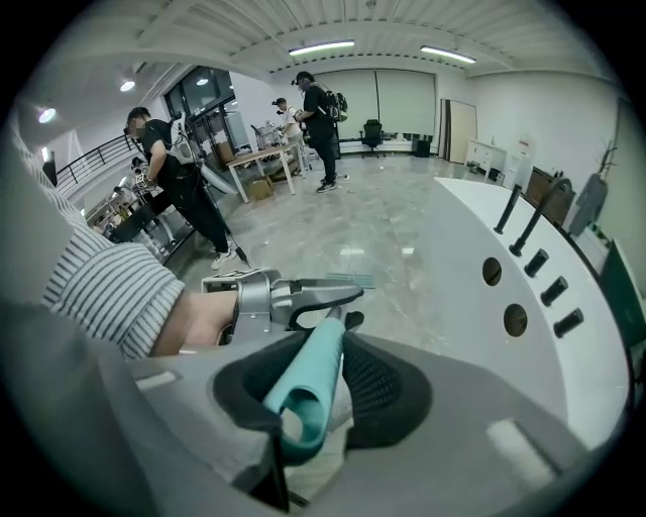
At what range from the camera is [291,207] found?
2.013 metres

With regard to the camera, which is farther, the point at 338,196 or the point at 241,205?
the point at 241,205

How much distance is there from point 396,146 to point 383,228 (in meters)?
4.260

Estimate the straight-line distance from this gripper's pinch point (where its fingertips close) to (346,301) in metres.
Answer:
0.085

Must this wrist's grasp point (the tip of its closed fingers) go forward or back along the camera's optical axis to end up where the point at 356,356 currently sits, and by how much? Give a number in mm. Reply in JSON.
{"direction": "back", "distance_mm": 20}

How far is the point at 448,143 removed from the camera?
117.09 inches

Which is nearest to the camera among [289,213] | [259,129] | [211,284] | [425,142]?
[211,284]

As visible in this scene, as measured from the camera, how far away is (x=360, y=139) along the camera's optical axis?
381.8 centimetres

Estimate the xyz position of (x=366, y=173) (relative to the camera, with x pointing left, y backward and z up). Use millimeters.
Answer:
(-826, -2683, 1635)

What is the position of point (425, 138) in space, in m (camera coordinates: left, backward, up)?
(-3.111, -3.469, 3.652)

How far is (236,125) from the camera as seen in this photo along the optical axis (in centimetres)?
385.5

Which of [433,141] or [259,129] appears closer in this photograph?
[259,129]

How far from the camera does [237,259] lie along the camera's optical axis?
1.405 m

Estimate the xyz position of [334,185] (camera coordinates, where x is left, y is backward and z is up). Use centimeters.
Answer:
(-16.8, -235.2, 117.9)

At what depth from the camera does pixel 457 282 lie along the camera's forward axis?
2.023 feet

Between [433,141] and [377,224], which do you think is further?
[433,141]

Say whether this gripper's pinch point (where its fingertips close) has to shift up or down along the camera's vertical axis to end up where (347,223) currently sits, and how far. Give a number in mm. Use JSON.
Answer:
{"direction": "up", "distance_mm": 398}

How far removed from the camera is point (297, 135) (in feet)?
8.628

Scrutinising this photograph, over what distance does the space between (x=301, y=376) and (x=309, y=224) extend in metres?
1.612

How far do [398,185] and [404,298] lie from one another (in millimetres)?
1971

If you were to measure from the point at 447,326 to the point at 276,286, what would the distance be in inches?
37.08

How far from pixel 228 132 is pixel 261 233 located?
5.426m

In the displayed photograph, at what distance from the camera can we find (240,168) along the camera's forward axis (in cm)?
405.6

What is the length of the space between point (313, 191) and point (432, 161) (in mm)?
3638

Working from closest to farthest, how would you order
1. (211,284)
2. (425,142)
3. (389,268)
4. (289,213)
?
(211,284) → (389,268) → (289,213) → (425,142)

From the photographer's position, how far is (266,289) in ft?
0.469

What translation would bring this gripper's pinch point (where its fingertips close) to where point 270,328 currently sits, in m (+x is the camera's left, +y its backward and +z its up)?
(0.040, -0.014, -0.009)
